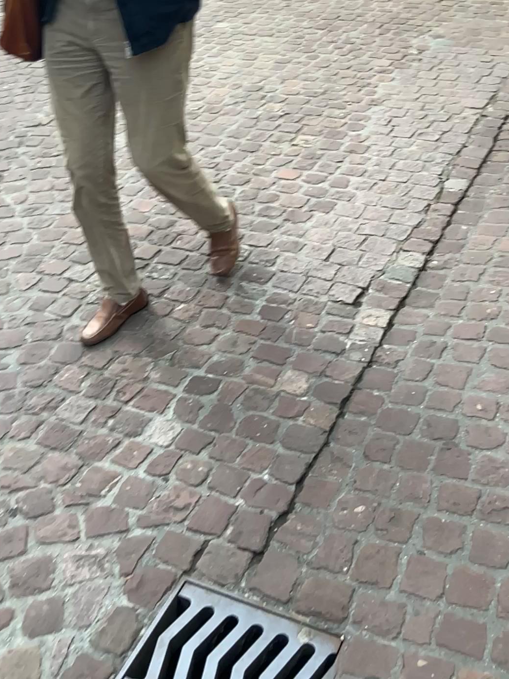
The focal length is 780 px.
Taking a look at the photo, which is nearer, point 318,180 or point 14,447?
point 14,447

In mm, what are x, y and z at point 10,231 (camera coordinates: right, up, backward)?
(-928, 411, -2976)

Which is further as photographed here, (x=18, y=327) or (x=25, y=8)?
(x=18, y=327)

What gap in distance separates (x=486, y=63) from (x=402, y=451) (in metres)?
2.92

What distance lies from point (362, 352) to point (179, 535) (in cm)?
78

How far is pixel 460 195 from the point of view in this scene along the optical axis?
2955 mm

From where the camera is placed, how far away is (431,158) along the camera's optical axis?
323cm

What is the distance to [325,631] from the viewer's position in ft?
5.12

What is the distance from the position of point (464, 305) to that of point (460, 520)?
0.85 meters

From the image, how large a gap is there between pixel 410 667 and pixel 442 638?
0.09 meters

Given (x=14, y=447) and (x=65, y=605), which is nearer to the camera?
(x=65, y=605)

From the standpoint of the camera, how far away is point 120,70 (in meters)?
2.05

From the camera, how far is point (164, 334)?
7.77 ft

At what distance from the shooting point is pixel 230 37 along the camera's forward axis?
4.76m

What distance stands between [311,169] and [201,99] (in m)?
1.02

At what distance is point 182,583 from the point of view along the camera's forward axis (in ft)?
5.53

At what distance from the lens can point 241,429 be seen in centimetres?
203

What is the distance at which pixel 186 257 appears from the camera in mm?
2706

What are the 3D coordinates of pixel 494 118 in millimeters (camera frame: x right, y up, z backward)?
(1095, 1010, -3496)

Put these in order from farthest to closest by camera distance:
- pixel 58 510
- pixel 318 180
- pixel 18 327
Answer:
pixel 318 180
pixel 18 327
pixel 58 510

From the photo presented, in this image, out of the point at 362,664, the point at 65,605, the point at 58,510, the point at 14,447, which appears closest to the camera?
the point at 362,664

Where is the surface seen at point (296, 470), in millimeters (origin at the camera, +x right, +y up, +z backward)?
(103, -317, -1909)

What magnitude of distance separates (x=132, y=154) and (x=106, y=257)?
13.4 inches
